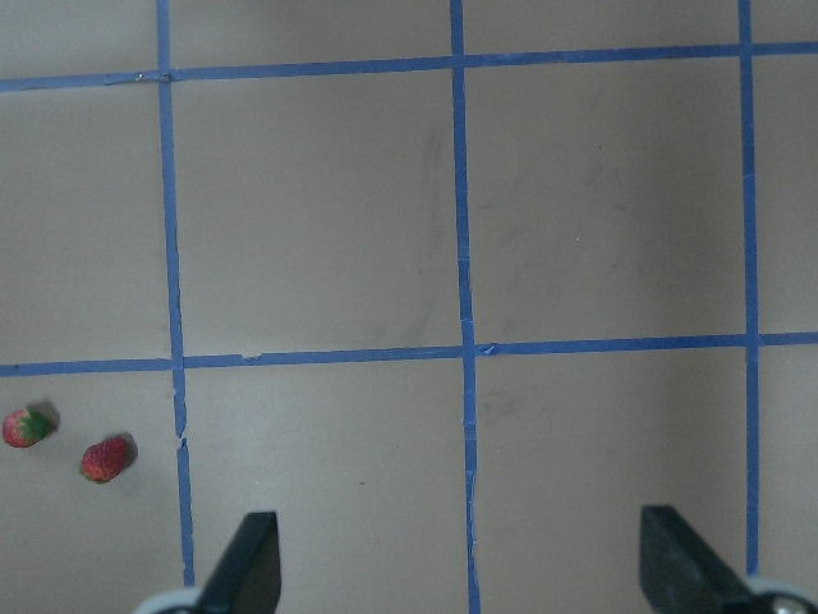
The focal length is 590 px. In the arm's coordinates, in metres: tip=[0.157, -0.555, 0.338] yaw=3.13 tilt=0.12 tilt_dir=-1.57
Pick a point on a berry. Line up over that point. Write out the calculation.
Berry: pixel (27, 427)
Spot straight below the gripper: (431, 385)
Error right in the image ≈ -0.325 m
Error up in the image ≈ -0.024 m
Image right, in the arm's axes = (cos(yaw), sin(yaw)) = (cos(3.13), sin(3.13)) = (-1.000, 0.012)
Image up, in the arm's axes = (-sin(yaw), cos(yaw)) = (-0.012, -1.000)
Move = error right × image right + error up × image up = -0.325 × (-1.000, 0.012) + (-0.024) × (-0.012, -1.000) = (0.325, 0.020) m
Goal = tip + move = (0.157, -0.555) + (0.325, 0.020) = (0.482, -0.535) m
Length of the move = √(0.325² + 0.020²) = 0.326 m
Lined up before the move (within 0.02 m)? 0.326 ≥ 0.02, so no
